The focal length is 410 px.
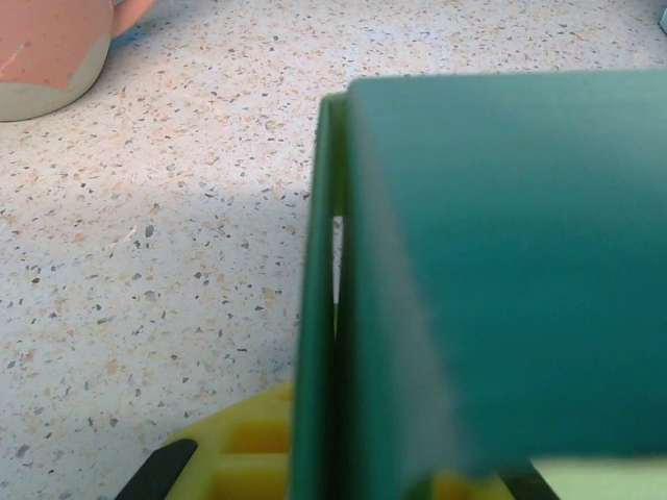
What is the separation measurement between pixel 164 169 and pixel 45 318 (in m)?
0.073

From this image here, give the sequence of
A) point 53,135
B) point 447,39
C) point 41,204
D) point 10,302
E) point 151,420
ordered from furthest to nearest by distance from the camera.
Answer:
1. point 447,39
2. point 53,135
3. point 41,204
4. point 10,302
5. point 151,420

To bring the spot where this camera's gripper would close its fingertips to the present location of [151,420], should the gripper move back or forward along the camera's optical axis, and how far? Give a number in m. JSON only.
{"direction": "forward", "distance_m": 0.023}

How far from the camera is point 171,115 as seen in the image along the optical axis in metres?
0.193

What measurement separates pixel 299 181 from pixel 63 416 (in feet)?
0.370

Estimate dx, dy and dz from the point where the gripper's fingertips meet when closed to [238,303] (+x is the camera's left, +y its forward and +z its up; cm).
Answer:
(3.3, 4.4, 1.6)

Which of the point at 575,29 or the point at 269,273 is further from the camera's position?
the point at 575,29

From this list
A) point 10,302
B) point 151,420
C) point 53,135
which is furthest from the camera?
point 53,135

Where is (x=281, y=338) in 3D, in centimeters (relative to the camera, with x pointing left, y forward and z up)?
(1.7, 13.0, -2.8)

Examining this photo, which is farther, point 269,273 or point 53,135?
point 53,135

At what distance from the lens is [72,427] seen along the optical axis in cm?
11.5

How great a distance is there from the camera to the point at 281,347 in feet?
0.422

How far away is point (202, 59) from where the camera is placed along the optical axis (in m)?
0.219

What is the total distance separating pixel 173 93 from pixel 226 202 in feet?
0.266

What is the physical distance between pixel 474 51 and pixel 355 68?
68mm

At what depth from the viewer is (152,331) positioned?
13.2cm

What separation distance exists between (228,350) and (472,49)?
0.205 metres

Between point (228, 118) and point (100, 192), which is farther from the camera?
point (228, 118)

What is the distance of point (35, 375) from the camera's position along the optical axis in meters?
0.124

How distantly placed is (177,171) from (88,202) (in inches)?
1.46

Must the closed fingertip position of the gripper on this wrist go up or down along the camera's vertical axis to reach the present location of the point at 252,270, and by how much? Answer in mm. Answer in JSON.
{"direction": "up", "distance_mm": 27}

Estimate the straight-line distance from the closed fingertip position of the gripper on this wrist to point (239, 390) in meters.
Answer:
0.041

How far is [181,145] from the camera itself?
18.1cm

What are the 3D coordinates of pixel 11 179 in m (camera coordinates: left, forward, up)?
(0.136, 0.169, 0.029)

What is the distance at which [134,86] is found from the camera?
205 millimetres

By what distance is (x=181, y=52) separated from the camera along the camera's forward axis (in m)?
0.223

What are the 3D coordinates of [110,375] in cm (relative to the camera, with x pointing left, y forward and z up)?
(6.8, 12.4, -3.9)
